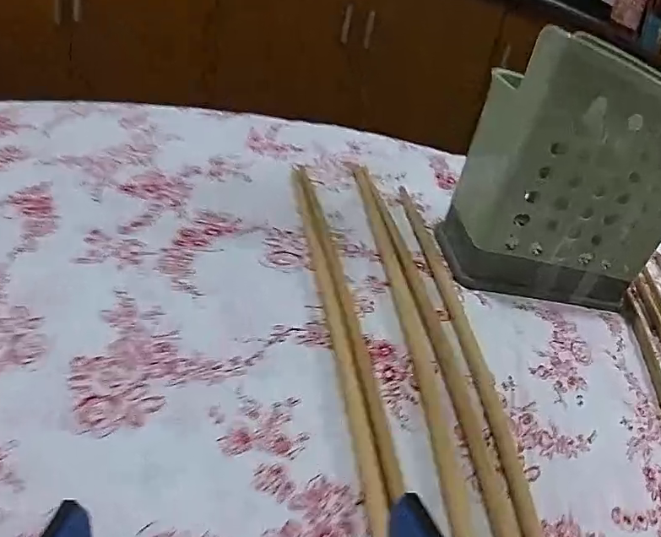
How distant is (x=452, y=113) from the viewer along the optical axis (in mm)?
1446

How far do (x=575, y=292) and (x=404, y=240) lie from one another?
109mm

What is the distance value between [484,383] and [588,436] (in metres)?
0.059

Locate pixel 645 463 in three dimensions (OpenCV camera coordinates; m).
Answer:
(0.159, 0.083, 0.208)

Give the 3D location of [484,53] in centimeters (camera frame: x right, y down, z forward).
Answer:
(44.1, -60.9, 133.0)

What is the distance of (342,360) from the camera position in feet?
0.680

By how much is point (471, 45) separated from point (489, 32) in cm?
6.6

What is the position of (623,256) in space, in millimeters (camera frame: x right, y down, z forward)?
(176, -16, 278)

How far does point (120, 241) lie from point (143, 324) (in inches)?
2.34

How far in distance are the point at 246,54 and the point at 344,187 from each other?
1.146 meters

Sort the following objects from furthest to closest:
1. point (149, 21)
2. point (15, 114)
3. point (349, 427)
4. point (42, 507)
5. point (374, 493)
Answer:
point (149, 21) > point (15, 114) > point (349, 427) > point (374, 493) > point (42, 507)

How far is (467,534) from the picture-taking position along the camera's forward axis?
15.8 centimetres

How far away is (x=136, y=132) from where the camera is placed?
1.075ft

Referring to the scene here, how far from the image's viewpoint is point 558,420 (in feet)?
0.704

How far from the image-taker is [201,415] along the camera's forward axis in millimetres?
174

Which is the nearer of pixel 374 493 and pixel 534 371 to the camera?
pixel 374 493

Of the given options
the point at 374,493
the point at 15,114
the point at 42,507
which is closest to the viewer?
the point at 42,507

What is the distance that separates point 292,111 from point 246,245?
1255 millimetres

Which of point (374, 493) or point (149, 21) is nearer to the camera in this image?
point (374, 493)

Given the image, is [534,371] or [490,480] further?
[534,371]

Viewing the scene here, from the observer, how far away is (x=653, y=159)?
232 mm

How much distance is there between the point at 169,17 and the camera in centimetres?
122.5

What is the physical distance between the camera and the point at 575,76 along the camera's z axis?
0.657 ft
